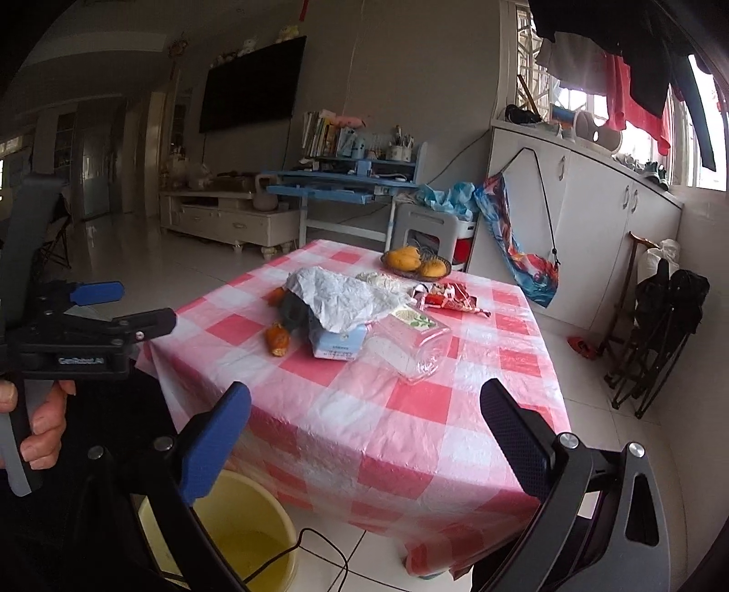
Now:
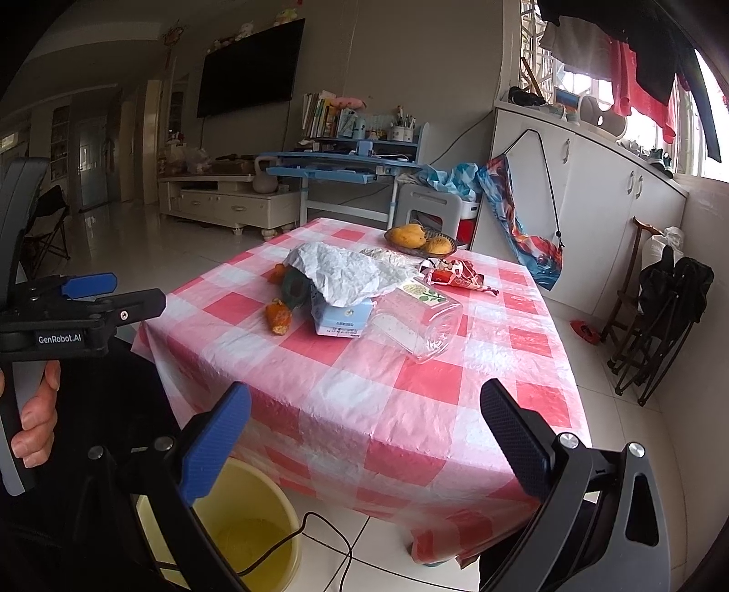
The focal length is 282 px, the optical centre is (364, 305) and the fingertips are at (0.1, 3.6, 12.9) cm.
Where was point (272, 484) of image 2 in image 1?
[270, 497]
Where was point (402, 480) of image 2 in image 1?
[394, 494]
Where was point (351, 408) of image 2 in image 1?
[345, 426]
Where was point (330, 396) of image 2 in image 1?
[326, 415]
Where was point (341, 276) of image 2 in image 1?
[337, 302]
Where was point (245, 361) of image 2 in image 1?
[246, 381]
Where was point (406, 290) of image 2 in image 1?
[398, 316]
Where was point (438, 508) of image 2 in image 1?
[429, 521]
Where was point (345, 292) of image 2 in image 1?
[341, 318]
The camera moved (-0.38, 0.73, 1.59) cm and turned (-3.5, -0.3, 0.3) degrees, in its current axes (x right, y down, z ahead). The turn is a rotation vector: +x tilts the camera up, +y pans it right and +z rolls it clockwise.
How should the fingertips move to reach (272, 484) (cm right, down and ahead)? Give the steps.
Same point in image 1: (270, 497)
Lens distortion: too large to triangulate
Depth by eye ≈ 27.5 cm
Right of the camera ≈ -11.1 cm
Down from the camera ≈ 21.5 cm
From the fingertips = (right, down, depth) - fingertips = (-11.1, 21.5, 27.5) - (0.1, 3.6, 12.9) = (-11.2, 17.9, 14.6) cm
If I closed now, would that point be between the fingertips? no
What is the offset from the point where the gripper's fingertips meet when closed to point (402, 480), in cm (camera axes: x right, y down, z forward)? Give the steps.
Same point in image 1: (394, 494)
Lens distortion: too large to triangulate
Depth by eye ≈ 19.3 cm
Right of the camera ≈ 3.1 cm
Down from the camera ≈ 14.1 cm
From the fingertips = (right, down, depth) - fingertips = (3.1, 14.1, 19.3) - (0.1, 3.6, 12.9) = (3.0, 10.5, 6.4) cm
If I closed now, would that point be between the fingertips? no
